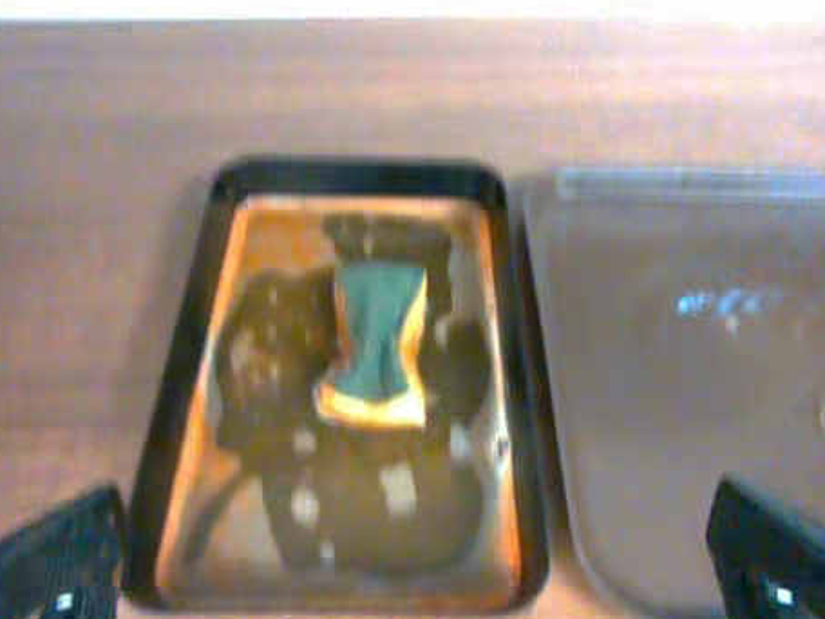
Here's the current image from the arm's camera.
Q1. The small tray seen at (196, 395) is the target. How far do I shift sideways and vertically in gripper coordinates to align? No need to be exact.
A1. The gripper should go 13 cm left and 12 cm down.

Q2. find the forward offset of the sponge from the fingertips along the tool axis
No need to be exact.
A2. 21 cm forward.

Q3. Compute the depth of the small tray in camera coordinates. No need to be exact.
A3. It's 33 cm away.

